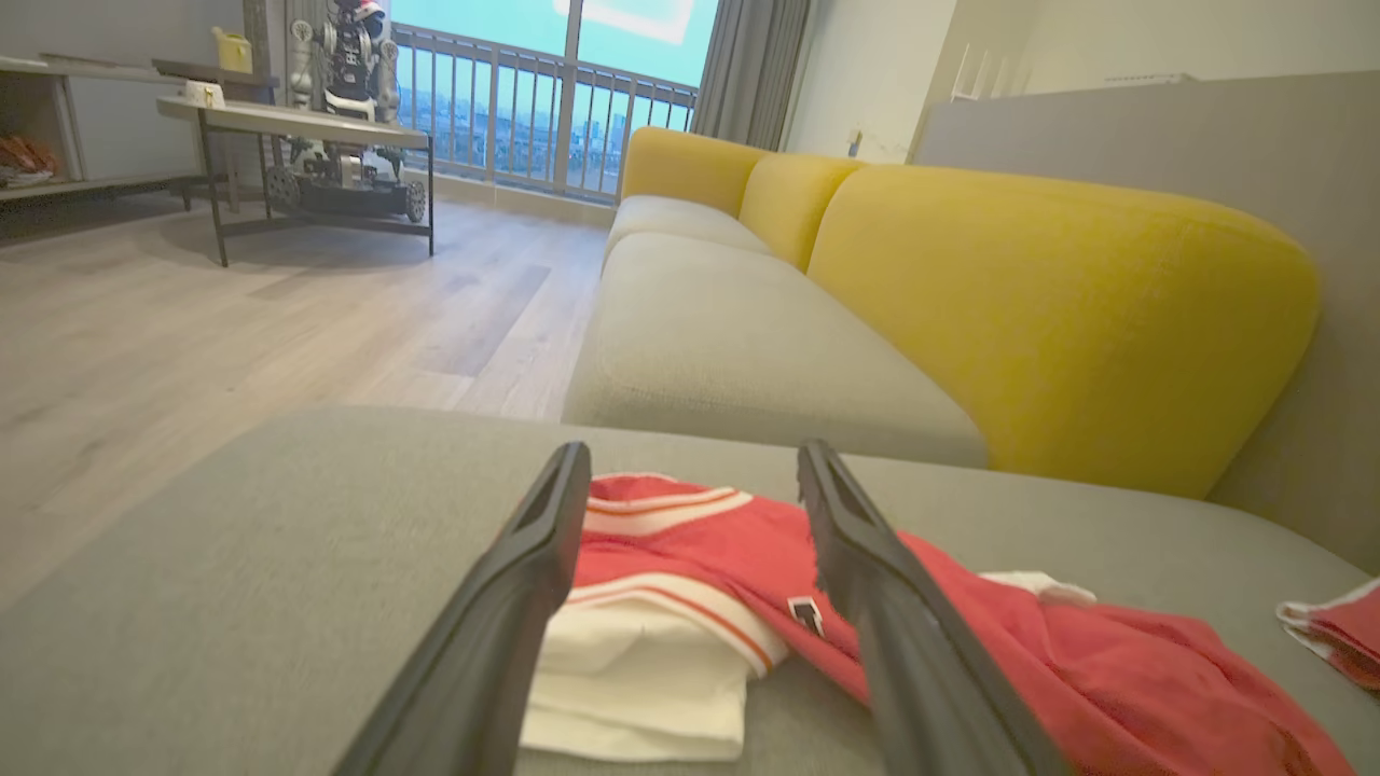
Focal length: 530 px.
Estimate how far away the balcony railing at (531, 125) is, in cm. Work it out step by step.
True size ≈ 82.9 cm
Edges: (520, 185), (546, 54)
Size in pixels = √((546 − 520)² + (185 − 54)²) = 134 px
Depth = focal length × true size / size in pixels = 530 × 82.9 / 134 = 327.9 cm
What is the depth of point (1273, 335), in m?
0.589
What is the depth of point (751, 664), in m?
0.229
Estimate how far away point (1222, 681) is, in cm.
20.3
